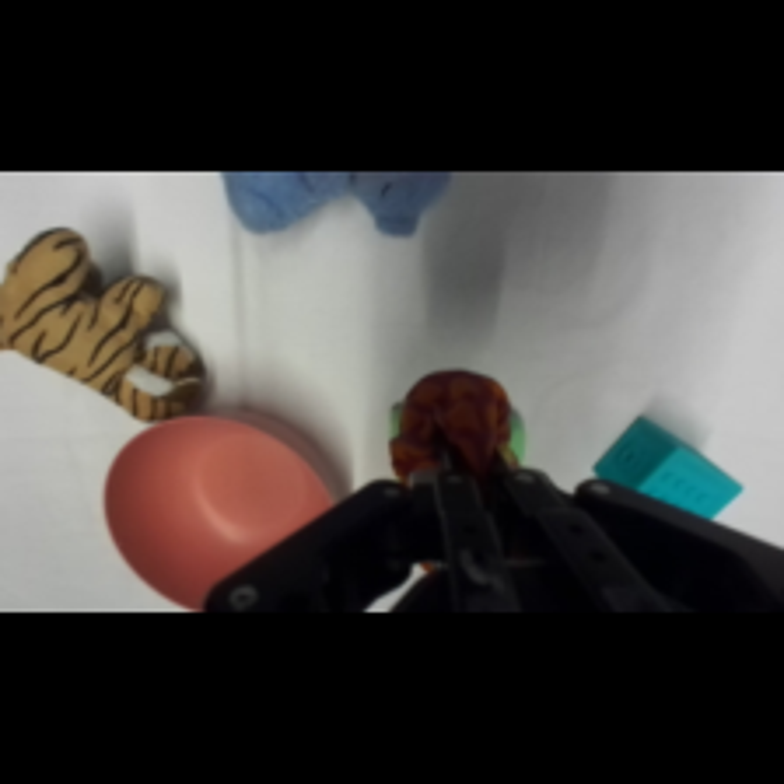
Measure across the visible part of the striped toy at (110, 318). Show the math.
Real size ≈ 7.6 cm
Opposite edges: (79, 380), (133, 274)
Apparent size = √((133 - 79)² + (380 - 274)²) = 119 px
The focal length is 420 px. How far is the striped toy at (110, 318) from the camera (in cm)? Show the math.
Distance from the camera = focal length × real size / apparent size = 420 × 7.6 / 119 = 26.8 cm
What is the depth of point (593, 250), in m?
0.279
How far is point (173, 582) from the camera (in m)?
0.331
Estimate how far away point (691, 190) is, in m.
0.264
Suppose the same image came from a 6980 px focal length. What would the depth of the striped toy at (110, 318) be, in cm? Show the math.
Distance from the camera = focal length × real size / apparent size = 6980 × 7.6 / 119 = 445.8 cm
